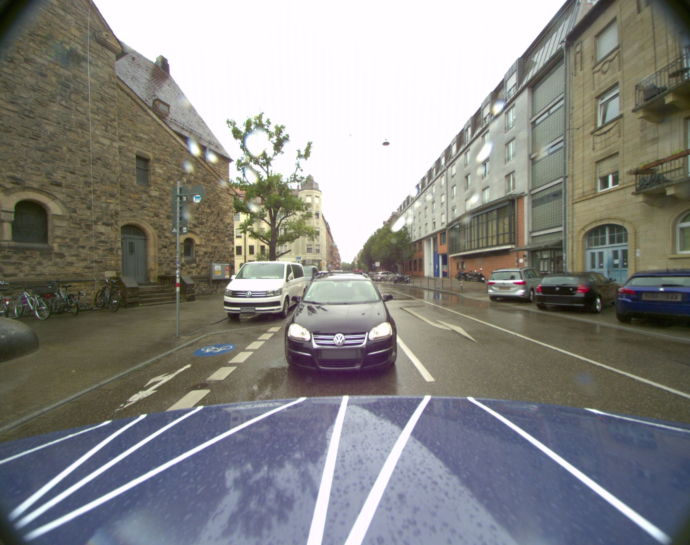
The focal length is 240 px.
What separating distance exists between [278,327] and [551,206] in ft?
66.1

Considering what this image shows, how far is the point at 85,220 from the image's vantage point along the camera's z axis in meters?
9.12

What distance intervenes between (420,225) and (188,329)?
45.0 meters

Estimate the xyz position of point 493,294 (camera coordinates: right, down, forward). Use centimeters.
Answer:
(713, 95, 1177)

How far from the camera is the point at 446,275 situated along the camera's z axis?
125 ft

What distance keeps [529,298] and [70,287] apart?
1828 centimetres

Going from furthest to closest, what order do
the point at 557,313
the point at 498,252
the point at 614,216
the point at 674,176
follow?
the point at 498,252 > the point at 614,216 > the point at 674,176 > the point at 557,313

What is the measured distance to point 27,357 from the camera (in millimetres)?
4472

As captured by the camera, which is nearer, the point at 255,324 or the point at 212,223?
the point at 255,324

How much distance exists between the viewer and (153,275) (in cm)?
1209

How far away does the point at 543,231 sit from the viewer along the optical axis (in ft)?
57.9

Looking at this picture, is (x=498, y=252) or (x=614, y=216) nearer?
(x=614, y=216)

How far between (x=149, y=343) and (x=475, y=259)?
2835 centimetres

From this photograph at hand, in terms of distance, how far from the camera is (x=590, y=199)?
1391cm

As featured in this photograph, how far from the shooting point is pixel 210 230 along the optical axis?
48.6 feet

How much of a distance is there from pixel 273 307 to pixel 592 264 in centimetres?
1880

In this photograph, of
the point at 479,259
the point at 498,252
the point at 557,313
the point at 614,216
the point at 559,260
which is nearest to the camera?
the point at 557,313

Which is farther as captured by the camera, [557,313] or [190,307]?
[190,307]

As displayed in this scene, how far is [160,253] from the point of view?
12.4 m

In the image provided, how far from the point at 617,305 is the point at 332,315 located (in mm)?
8470

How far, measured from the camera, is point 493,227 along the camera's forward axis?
919 inches

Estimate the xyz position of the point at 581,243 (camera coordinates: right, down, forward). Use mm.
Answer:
(14126, -1888, 14557)

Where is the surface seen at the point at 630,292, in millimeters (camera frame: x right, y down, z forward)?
(7628, 469, 6509)
